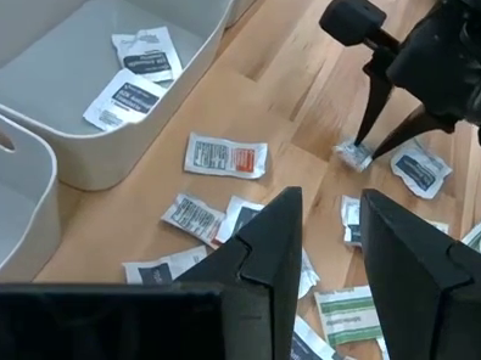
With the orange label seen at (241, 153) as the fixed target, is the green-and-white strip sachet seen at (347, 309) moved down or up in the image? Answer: Up.
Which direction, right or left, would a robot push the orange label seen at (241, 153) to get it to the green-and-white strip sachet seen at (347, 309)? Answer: Right.
